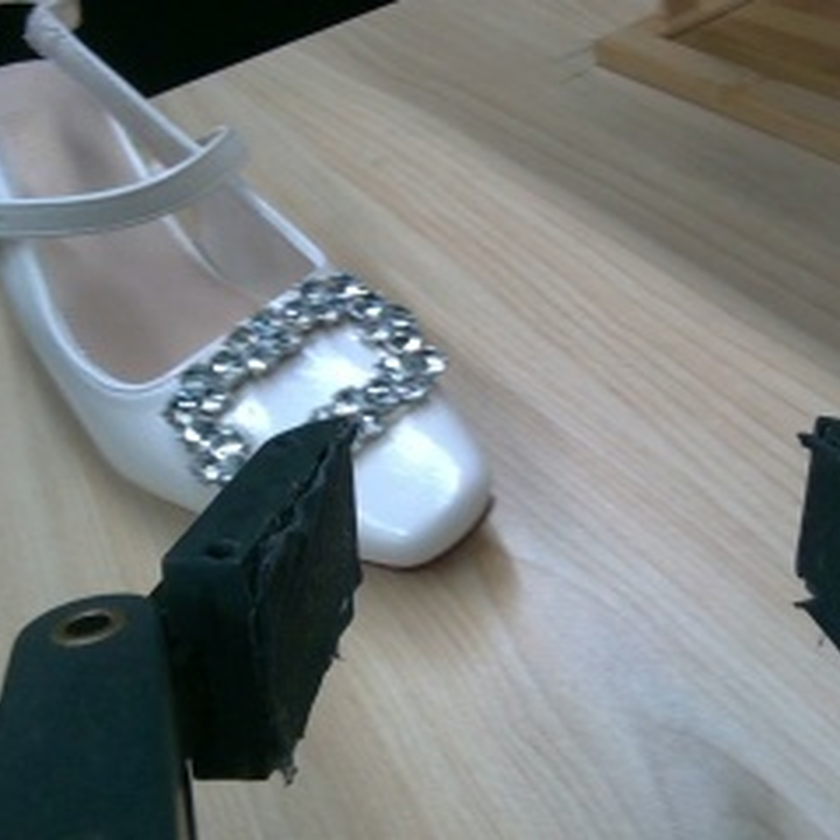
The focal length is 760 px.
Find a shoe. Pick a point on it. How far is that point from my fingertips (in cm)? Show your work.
Where the fingertips would meet: pixel (576, 463), depth ≈ 11.2 cm
Shoe: pixel (201, 358), depth ≈ 17.1 cm
Forward = object depth - fingertip depth = 17.1 - 11.2 = 5.9 cm
Right of the fingertips ≈ -8.0 cm
Down from the fingertips ≈ -2.0 cm
Total distance = sqrt(forward^2 + right^2 + down^2) = sqrt(5.9^2 + (-8.0)^2 + (-2.0)^2) = 10.1 cm
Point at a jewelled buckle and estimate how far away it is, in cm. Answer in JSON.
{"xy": [330, 302], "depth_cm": 17.6}
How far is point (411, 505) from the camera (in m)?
0.158
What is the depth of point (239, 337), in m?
0.173
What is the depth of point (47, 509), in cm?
20.9
